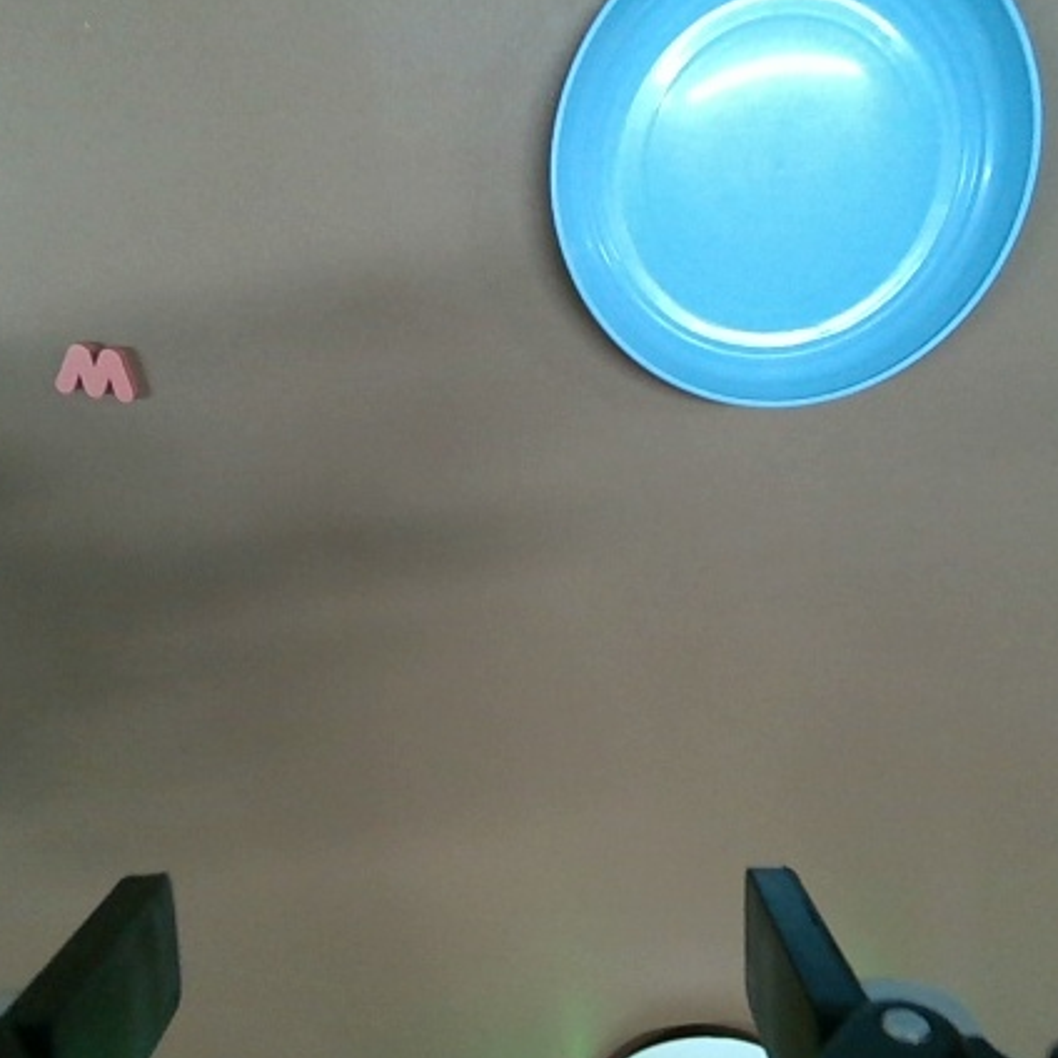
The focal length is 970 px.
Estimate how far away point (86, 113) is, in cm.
40.2
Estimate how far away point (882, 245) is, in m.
0.413
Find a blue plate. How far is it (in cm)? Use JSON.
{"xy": [802, 118], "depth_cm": 39.6}
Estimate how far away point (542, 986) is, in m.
0.591
